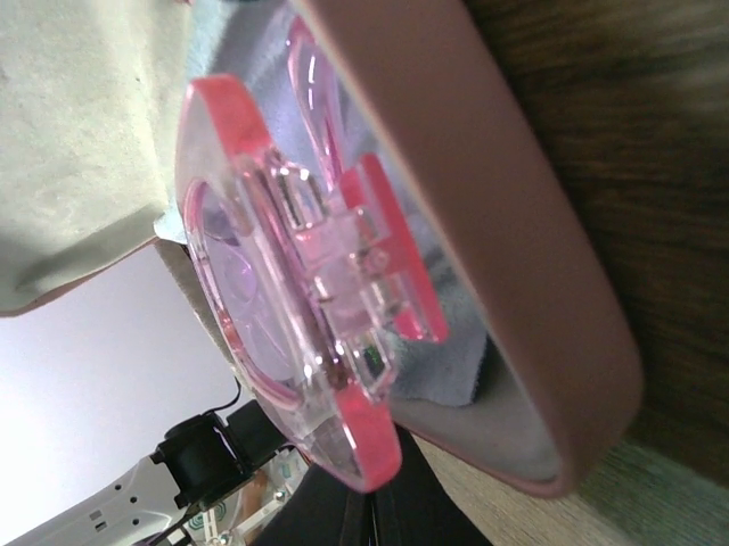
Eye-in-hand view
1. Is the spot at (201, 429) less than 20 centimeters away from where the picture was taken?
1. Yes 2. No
2
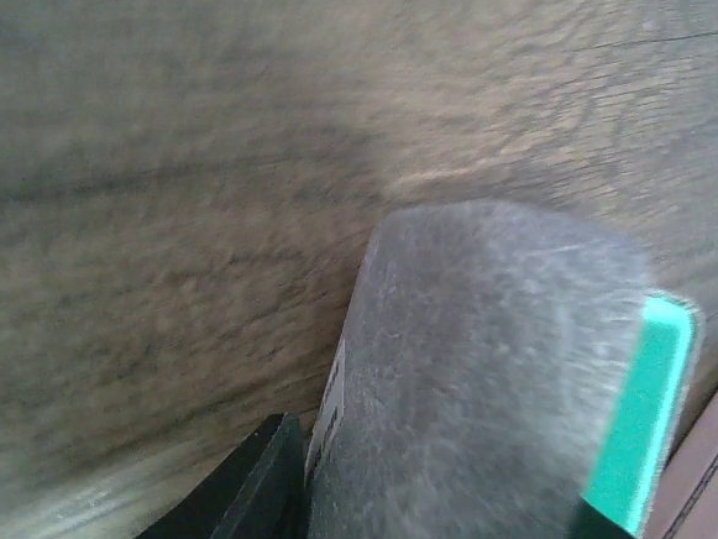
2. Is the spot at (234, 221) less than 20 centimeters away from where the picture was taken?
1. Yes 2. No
1
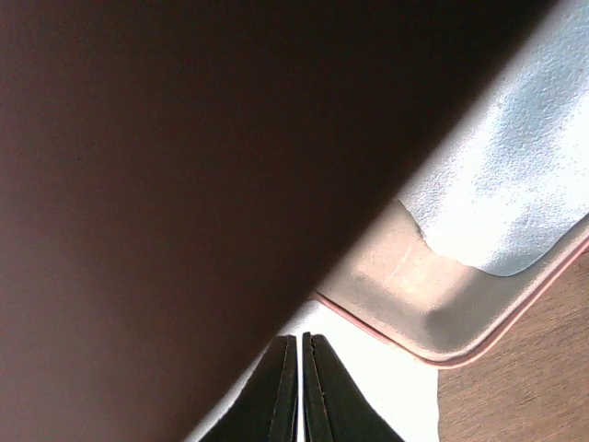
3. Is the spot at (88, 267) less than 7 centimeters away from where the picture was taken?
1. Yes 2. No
2
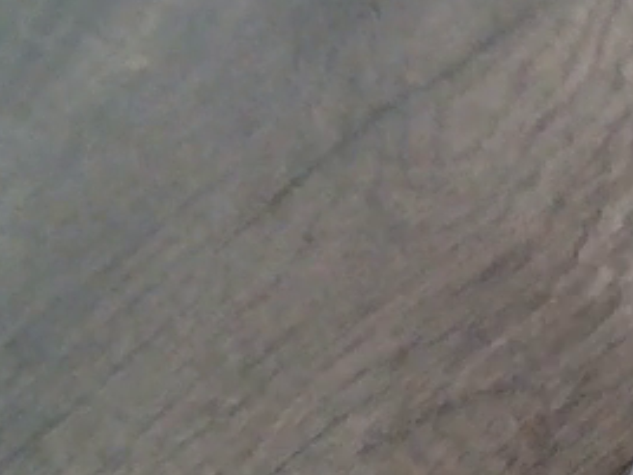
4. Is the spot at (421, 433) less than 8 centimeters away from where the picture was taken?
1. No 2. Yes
1
